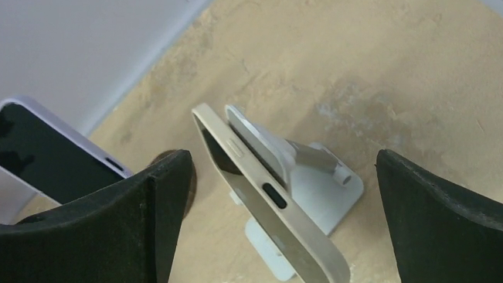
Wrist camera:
To grab the phone stand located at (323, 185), do I steer left or right?

For the phone stand, it's right.

how far do the fingers have to go forward to get to the phone stand
Give it in m.

0.055 metres forward.

